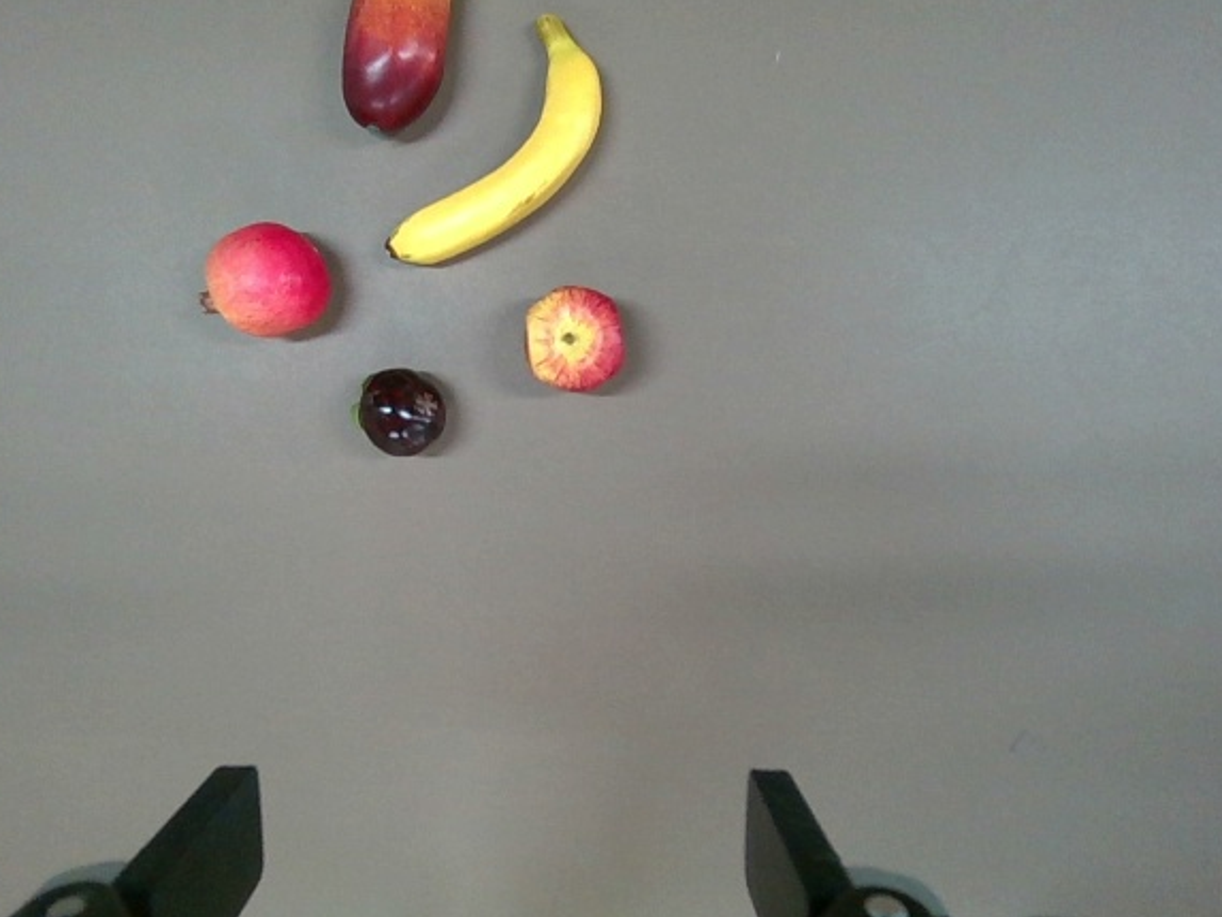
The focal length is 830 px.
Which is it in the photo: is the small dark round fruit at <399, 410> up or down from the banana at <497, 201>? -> down
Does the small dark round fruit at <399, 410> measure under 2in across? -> nope
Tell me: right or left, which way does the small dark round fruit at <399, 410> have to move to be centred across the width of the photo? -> right
